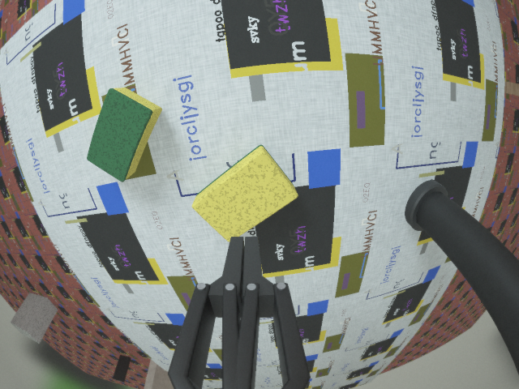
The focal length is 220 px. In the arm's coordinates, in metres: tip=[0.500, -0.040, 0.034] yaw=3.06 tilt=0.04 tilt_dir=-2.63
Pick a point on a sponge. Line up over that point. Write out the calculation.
Sponge: pixel (245, 194)
Where the gripper would land: (246, 187)
Error right in the picture ≈ -0.001 m
Error up in the picture ≈ -0.010 m
Picture right, in the arm's axes = (cos(yaw), sin(yaw)) = (cos(3.06), sin(3.06)) = (-0.997, 0.082)
Picture up, in the arm's axes = (-sin(yaw), cos(yaw)) = (-0.082, -0.997)
Move = error right × picture right + error up × picture up = -0.001 × (-0.997, 0.082) + (-0.010) × (-0.082, -0.997) = (0.002, 0.010) m
Goal = tip + move = (0.500, -0.040) + (0.002, 0.010) = (0.502, -0.030) m
Distance to move = √(0.002² + 0.010²) = 0.010 m
Already lined up (within 0.02 m)? 0.010 < 0.02, so yes
